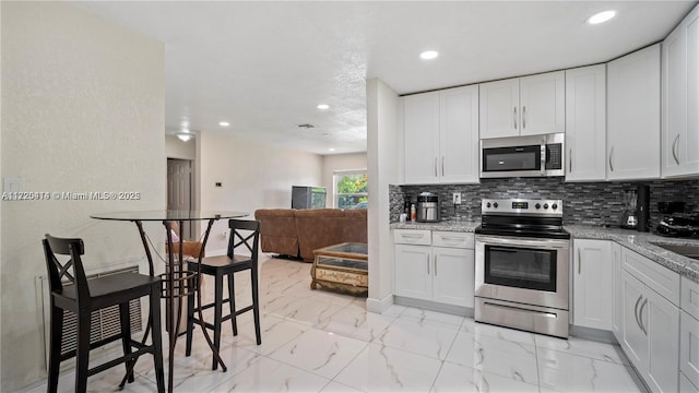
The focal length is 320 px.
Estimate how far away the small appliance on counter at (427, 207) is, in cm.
343.6
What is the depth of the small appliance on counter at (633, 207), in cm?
265.6
